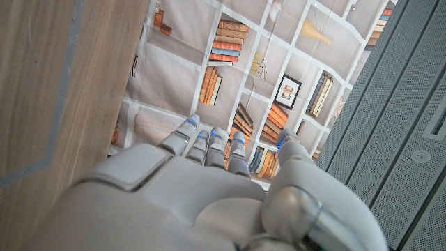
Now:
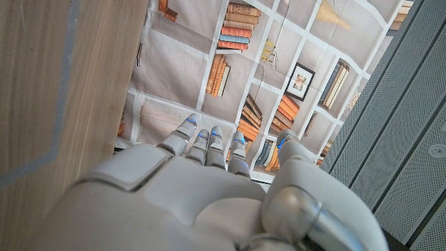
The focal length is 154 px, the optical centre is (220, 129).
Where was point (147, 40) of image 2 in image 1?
[142, 52]
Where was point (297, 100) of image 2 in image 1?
[286, 108]
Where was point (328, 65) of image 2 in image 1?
[313, 77]
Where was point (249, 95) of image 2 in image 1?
[240, 104]
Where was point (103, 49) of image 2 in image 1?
[100, 61]
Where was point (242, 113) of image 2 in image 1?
[234, 121]
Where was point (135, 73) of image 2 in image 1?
[130, 83]
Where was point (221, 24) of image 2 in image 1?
[213, 39]
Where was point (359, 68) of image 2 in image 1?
[342, 79]
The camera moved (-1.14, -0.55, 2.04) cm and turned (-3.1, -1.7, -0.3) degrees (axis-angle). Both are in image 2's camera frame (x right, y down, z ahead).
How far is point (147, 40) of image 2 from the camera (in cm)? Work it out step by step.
In image 1: (142, 52)
Lens distortion: small, but non-square pixels can throw off triangulation
Depth by eye ≈ 45.1 cm
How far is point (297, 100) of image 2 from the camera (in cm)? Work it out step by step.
In image 1: (286, 108)
Lens distortion: small
Corrected for the turn = (286, 108) rotated by (3.1, 1.7, 0.3) degrees = (292, 99)
Disparity in x = 292 - 297 = -5 px, too small to triangulate
Depth by eye ≈ 60.7 cm
